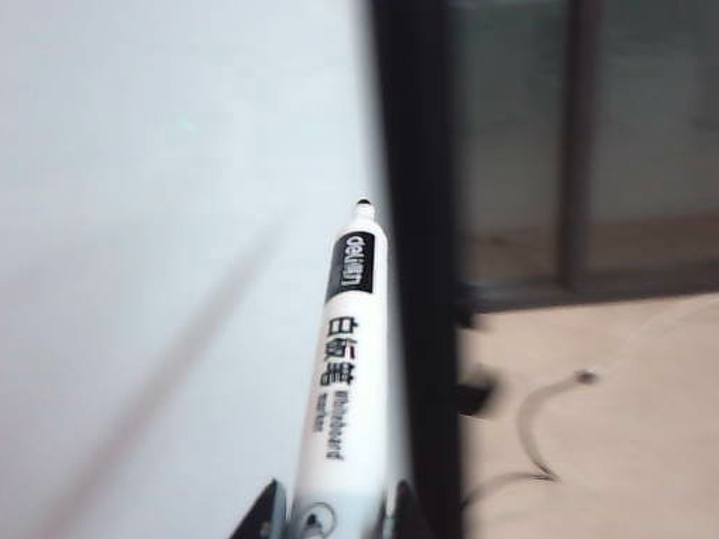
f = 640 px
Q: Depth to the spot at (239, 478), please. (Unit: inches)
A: Roughly 14in.
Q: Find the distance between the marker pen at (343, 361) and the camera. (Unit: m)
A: Roughly 0.12m.
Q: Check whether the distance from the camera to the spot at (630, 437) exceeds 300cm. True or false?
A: False.
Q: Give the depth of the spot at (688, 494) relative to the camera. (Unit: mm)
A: Roughly 1325mm.
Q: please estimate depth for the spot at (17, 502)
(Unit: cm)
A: Roughly 35cm.
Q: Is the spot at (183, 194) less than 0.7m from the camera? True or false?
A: True.
